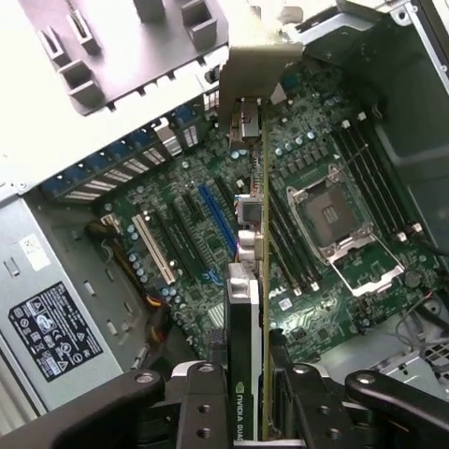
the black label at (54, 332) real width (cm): 5.0
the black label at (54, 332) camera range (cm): 28.2
